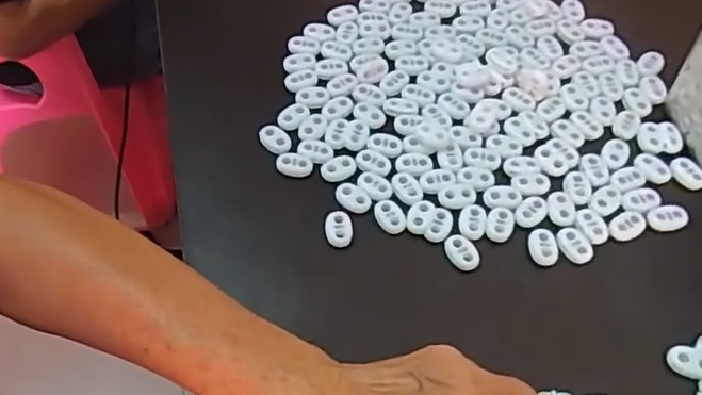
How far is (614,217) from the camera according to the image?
0.390 meters

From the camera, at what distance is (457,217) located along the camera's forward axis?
381mm

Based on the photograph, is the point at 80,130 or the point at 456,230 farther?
the point at 80,130

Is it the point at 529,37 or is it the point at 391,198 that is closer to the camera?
the point at 391,198

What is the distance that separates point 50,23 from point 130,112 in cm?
29.6

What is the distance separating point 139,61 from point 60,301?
763mm

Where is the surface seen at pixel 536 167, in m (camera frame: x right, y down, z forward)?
(0.112, -0.017, 0.404)

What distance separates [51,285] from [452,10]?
1.116ft

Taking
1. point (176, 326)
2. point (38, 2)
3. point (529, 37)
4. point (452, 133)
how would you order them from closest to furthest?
point (176, 326), point (452, 133), point (529, 37), point (38, 2)

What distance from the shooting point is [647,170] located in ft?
1.345

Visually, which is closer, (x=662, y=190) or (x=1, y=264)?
(x=1, y=264)

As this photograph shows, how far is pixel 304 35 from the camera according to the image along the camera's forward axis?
0.447m

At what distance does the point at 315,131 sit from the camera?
40.4 cm

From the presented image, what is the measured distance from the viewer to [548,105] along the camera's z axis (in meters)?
0.432

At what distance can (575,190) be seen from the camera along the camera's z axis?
1.304ft

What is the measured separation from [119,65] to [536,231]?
78.7 centimetres

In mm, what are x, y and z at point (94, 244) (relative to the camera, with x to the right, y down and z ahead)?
(-124, 22, 288)

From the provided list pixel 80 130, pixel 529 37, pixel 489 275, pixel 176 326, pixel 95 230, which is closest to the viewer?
pixel 176 326

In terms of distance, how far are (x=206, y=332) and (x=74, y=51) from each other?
0.795 meters

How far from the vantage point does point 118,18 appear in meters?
0.902

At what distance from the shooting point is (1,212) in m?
0.285

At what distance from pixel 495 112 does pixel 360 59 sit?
0.097 meters

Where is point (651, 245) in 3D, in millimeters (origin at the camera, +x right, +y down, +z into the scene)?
(172, 29, 385)
